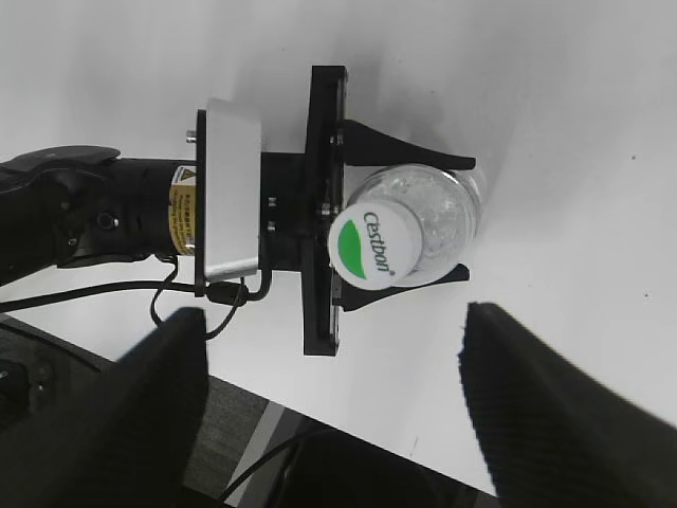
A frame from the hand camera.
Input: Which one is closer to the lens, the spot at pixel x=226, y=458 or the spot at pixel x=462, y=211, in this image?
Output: The spot at pixel x=462, y=211
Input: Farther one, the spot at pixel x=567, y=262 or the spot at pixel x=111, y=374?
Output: The spot at pixel x=567, y=262
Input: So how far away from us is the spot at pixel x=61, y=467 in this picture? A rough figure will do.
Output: 63 millimetres
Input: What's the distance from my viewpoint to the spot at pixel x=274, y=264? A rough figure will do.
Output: 272 millimetres
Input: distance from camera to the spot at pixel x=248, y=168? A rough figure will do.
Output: 204 millimetres
